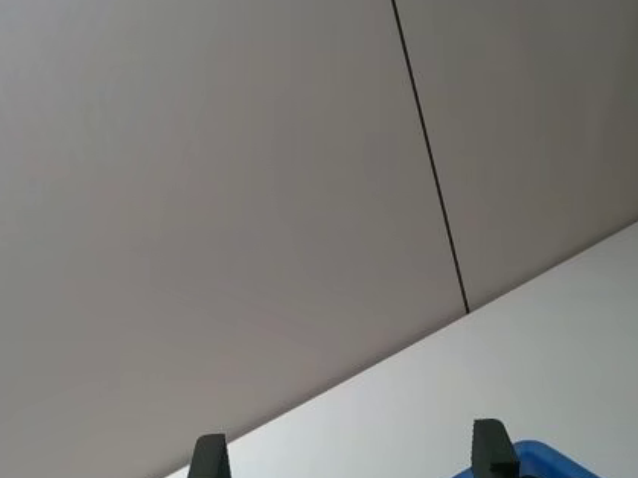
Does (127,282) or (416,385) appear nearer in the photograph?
(127,282)

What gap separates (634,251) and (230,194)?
475 millimetres

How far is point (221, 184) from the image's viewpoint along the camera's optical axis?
504 millimetres

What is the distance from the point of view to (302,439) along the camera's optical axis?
0.509 metres

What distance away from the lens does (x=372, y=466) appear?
457 millimetres

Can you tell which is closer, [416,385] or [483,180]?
[416,385]

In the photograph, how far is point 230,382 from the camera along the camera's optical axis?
529mm

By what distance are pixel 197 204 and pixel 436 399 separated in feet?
0.861

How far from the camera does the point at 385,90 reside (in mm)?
567

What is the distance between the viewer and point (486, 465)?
0.157 meters

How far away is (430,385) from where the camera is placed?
1.767 ft

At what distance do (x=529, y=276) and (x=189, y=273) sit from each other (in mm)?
397

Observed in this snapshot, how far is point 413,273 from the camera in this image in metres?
0.608

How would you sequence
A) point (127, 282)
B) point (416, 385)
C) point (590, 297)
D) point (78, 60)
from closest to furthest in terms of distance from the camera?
point (78, 60)
point (127, 282)
point (416, 385)
point (590, 297)

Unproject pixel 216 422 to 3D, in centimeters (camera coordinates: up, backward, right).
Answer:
(-16.2, -52.7, -9.0)

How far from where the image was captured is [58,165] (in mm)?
444

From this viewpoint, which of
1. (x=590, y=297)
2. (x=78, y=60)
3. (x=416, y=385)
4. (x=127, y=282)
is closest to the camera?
(x=78, y=60)

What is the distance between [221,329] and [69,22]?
0.269m

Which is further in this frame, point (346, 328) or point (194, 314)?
point (346, 328)

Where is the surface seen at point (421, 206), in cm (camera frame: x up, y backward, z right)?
(3.3, -60.2, 10.2)

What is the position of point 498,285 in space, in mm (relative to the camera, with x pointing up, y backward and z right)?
(-52, -667, 200)

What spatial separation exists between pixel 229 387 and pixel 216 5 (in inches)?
12.72

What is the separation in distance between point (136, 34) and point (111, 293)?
7.93 inches
